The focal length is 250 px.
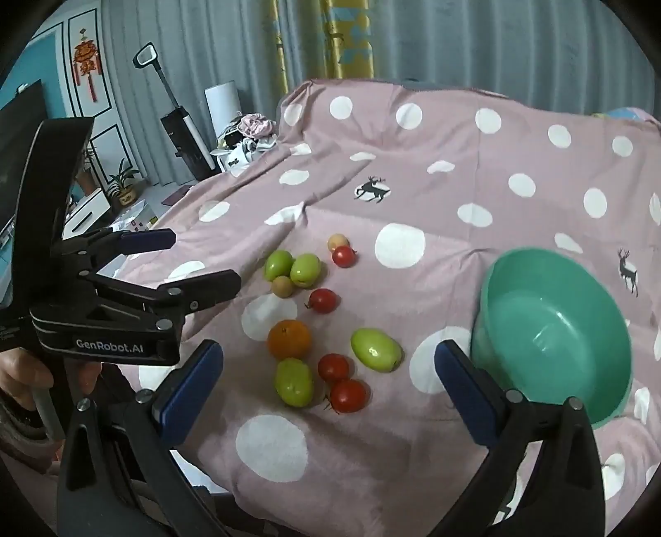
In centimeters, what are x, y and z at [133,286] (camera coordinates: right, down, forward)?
(-10.2, 0.9, 10.1)

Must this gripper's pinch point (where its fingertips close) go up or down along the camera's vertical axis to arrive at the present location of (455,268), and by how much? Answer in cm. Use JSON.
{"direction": "up", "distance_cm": 3.8}

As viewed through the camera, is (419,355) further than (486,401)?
Yes

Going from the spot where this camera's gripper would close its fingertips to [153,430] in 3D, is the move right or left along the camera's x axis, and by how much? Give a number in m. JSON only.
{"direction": "left", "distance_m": 0.051}

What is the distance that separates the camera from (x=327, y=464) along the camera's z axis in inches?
5.92

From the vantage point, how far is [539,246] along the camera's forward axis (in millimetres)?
320

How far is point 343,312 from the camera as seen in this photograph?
0.288 metres

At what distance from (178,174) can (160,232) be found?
1.974m

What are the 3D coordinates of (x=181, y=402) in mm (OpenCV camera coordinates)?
(-51, 45, 66)

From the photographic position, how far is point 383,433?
0.570 ft

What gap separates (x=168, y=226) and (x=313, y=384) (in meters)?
0.458

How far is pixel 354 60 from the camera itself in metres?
0.787

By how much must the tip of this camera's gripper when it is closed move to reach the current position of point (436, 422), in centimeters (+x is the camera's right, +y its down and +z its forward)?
(7.9, 8.1, 2.9)

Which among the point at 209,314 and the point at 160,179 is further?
the point at 160,179

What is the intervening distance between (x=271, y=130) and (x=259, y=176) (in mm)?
307

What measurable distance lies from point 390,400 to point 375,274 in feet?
0.547

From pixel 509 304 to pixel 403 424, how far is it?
0.618ft

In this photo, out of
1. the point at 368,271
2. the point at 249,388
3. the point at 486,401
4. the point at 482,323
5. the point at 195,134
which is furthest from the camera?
the point at 195,134

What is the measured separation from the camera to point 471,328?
21.6 cm

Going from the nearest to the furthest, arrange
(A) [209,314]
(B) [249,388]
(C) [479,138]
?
(B) [249,388] → (A) [209,314] → (C) [479,138]

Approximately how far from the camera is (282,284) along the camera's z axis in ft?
0.993

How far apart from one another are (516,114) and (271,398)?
745mm

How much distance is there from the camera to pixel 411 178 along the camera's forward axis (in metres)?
0.498

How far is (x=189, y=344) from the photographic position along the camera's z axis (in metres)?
0.244

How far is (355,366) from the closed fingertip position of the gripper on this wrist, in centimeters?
12.5

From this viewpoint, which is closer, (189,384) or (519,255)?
(189,384)

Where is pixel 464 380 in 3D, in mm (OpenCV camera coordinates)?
(50, 42, 79)
